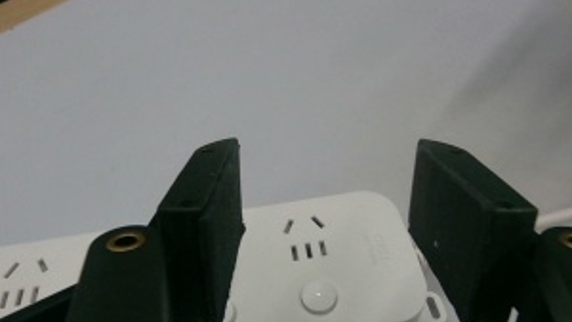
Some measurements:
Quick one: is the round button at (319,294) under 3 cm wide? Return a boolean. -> true
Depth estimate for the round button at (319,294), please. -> It's about 17.1 cm away.
